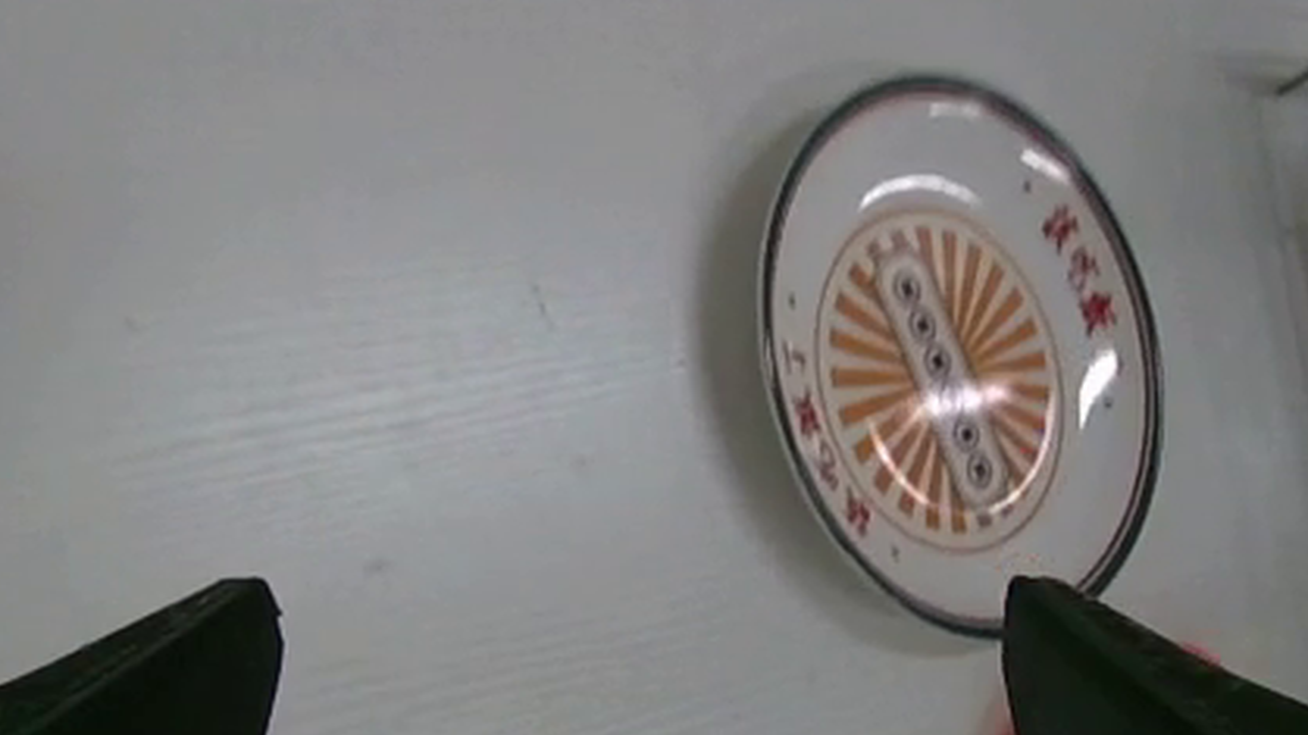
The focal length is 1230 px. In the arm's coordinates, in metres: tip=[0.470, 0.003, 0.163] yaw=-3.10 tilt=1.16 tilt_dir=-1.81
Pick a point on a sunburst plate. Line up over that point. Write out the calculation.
Sunburst plate: pixel (955, 354)
Where the gripper would land: (291, 651)
Error right in the image ≈ 0.208 m
Error up in the image ≈ 0.099 m
Image right, in the arm's axes = (cos(yaw), sin(yaw)) = (cos(-3.10), sin(-3.10)) = (-0.999, -0.042)
Image up, in the arm's axes = (-sin(yaw), cos(yaw)) = (0.042, -0.999)
Move = error right × image right + error up × image up = 0.208 × (-0.999, -0.042) + 0.099 × (0.042, -0.999) = (-0.204, -0.108) m
Target = tip + move = (0.470, 0.003) + (-0.204, -0.108) = (0.266, -0.105) m
Length of the move = √((-0.204)² + (-0.108)²) = 0.231 m
Already lined up (within 0.02 m)? 0.231 ≥ 0.02, so no
